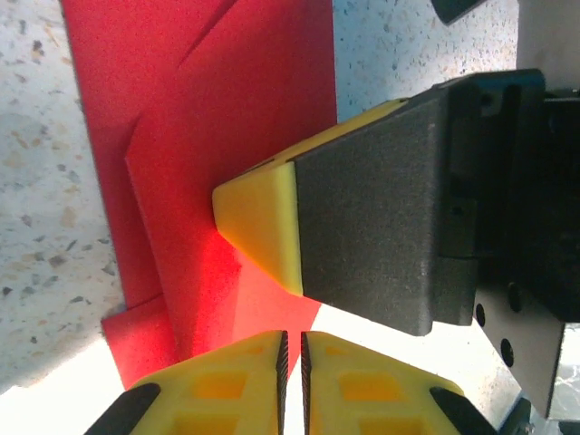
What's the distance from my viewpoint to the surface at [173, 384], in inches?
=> 2.5 in
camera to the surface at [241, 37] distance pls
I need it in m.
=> 0.113 m
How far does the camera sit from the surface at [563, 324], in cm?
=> 6.3 cm
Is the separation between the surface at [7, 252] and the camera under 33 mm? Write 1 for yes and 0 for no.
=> 0
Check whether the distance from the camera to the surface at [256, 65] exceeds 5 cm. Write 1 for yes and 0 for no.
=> 1
